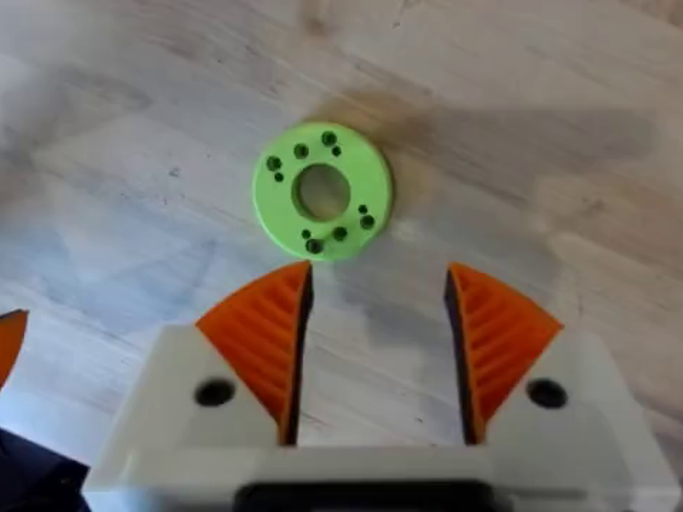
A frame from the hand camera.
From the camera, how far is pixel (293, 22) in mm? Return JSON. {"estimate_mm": 324}
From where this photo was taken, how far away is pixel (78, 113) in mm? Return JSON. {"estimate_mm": 353}
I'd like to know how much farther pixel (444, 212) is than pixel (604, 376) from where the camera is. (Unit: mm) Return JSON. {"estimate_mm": 198}
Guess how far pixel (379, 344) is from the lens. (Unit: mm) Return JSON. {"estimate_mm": 370}
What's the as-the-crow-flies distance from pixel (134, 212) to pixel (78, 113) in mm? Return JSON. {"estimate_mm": 74}
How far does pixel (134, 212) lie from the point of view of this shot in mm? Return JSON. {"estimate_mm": 365}
